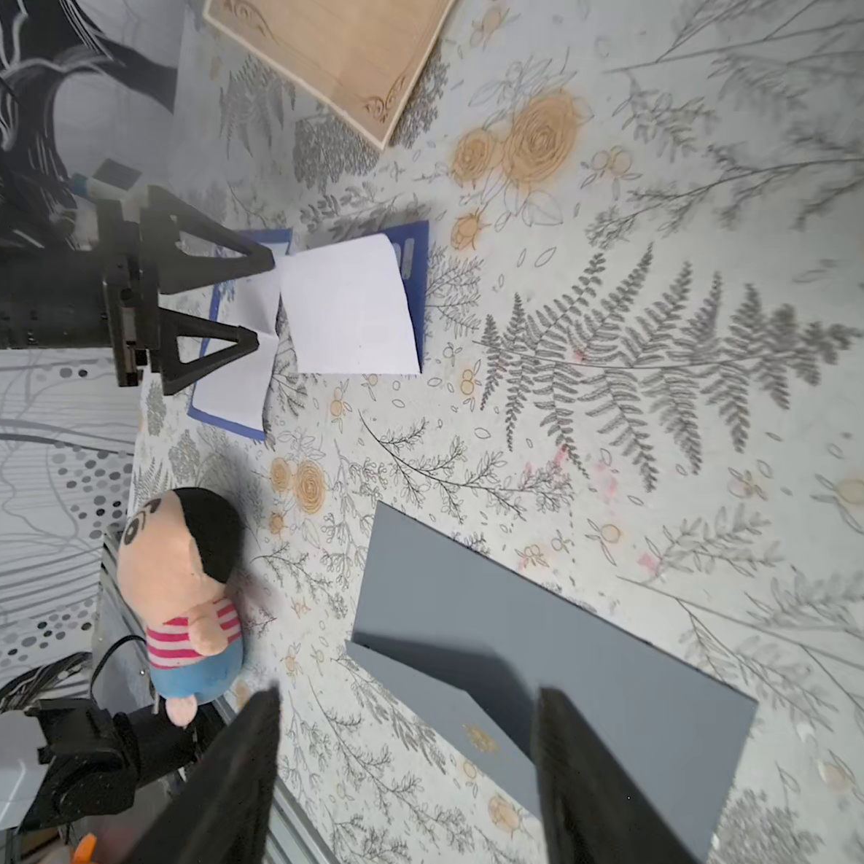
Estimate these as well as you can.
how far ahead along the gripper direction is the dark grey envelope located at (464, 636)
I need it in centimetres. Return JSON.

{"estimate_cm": 14.6}

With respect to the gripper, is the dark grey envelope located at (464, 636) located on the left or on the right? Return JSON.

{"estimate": "right"}

